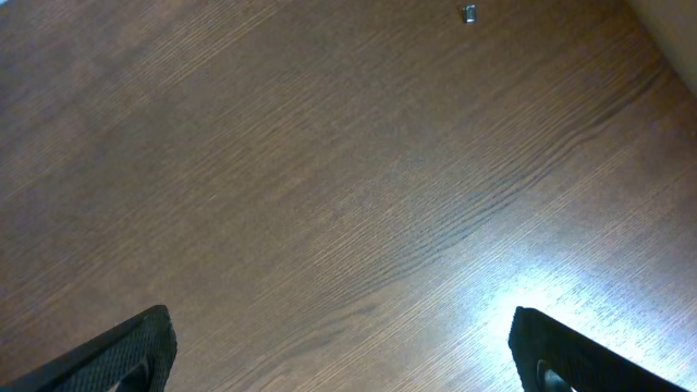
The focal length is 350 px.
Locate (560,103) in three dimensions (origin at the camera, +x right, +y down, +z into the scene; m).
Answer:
(0.205, -0.086, 0.334)

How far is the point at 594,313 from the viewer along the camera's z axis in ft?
1.09

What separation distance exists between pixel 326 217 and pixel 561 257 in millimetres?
225

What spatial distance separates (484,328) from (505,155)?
16.3cm

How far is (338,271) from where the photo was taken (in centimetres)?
32.3

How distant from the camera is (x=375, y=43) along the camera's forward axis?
328mm

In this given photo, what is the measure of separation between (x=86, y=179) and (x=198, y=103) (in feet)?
0.40

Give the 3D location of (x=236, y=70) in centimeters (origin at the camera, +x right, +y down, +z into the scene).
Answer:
(-9.9, -11.4, 32.2)

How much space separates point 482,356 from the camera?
0.33 m

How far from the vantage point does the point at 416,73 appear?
1.079ft

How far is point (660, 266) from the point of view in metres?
0.33

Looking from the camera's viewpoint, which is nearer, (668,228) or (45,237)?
(45,237)

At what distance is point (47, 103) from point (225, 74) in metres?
0.16

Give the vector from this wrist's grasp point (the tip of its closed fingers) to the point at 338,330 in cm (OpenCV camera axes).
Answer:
(-0.6, 8.9, 22.7)

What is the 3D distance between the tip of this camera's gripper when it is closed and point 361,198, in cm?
23.2

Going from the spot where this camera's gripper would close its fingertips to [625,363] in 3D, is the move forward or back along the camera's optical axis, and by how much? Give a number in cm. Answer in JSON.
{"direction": "back", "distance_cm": 3.1}

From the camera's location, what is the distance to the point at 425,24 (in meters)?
0.33

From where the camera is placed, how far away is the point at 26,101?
315 mm

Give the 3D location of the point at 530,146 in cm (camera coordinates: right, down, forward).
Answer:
(17.5, -4.5, 33.2)

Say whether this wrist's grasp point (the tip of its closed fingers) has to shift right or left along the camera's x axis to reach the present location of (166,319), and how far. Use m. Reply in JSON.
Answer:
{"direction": "left", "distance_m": 0.047}

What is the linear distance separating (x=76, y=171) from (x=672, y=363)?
581 mm

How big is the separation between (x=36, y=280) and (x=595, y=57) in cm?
55.7

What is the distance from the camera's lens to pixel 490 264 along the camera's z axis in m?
0.33
